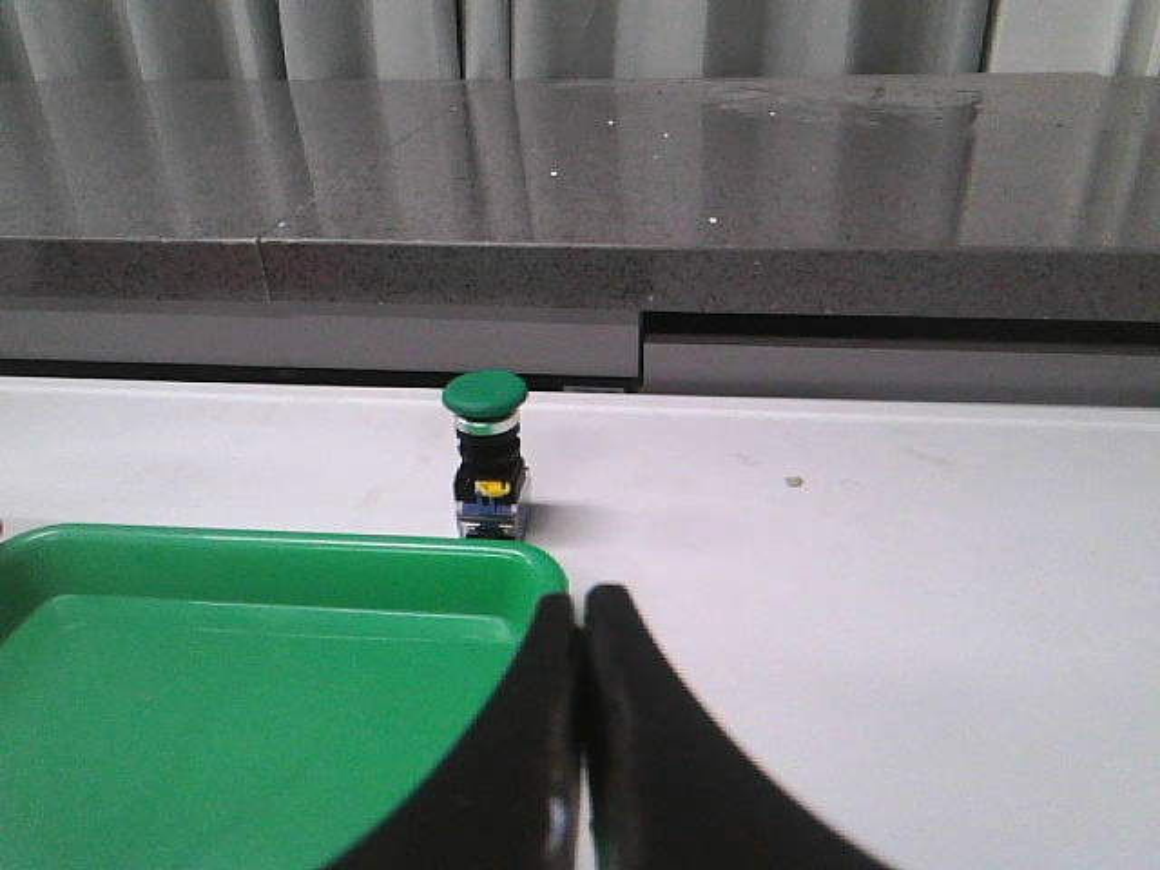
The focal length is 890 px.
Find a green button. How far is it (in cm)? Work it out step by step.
Position in the image: (493, 394)
Edge pixels: (443, 395), (526, 395)
Size in pixels = 526 − 443 = 83 px
Actual size ≈ 3.7 cm
Depth = focal length × actual size ÷ size in pixels = 890 × 3.7 ÷ 83 = 39.7 cm
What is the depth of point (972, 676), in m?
0.34
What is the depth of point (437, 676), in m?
0.35
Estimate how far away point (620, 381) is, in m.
0.56
